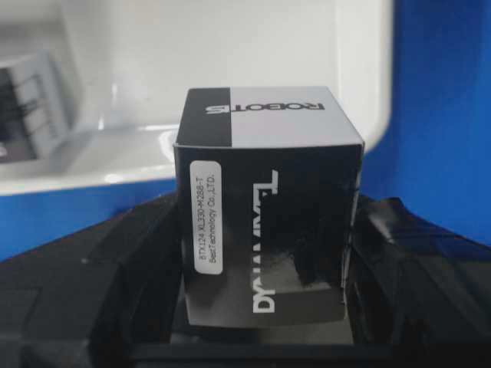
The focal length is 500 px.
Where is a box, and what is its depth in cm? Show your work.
Pixel: (268, 157)
Edge pixels: (178, 208), (354, 206)
Span in pixels = √((354 - 178)² + (208 - 206)²) = 176 px
Actual span ≈ 4.4 cm
Depth = focal length · actual span / span in pixels = 500 · 4.4 / 176 = 12.5 cm
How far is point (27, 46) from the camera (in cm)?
32.5
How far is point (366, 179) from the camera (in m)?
0.370
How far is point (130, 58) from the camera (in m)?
0.326
